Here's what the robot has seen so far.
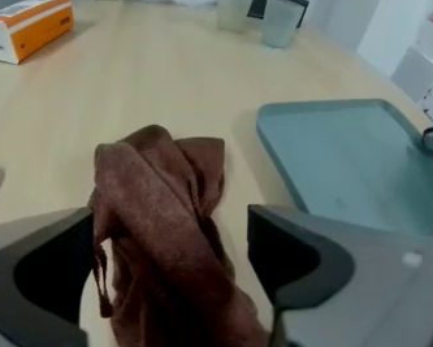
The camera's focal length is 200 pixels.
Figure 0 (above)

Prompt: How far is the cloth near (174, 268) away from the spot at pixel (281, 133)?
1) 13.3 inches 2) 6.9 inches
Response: 2)

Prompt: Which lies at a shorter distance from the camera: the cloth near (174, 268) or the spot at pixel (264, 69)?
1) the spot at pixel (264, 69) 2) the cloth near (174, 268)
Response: 2)

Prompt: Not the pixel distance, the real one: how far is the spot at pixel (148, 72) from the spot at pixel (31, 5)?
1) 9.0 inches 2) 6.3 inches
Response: 1)

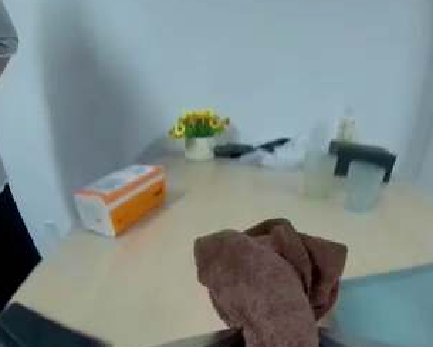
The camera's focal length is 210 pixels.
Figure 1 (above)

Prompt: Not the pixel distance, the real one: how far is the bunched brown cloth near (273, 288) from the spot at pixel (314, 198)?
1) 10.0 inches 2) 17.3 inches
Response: 2)

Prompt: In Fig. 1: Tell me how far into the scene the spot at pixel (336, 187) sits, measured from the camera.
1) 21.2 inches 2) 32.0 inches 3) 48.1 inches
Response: 1)

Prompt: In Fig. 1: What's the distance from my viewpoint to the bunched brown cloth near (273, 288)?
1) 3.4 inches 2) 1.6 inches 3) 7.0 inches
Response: 1)

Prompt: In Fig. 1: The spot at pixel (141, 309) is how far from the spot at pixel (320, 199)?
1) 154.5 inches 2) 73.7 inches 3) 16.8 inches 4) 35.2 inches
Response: 3)

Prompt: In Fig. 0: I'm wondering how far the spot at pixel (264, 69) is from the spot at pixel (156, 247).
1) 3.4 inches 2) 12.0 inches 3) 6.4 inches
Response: 2)

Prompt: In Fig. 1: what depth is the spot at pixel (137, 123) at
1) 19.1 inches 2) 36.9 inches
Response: 2)

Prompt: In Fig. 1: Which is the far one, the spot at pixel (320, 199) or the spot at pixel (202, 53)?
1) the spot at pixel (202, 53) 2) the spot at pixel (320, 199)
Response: 1)

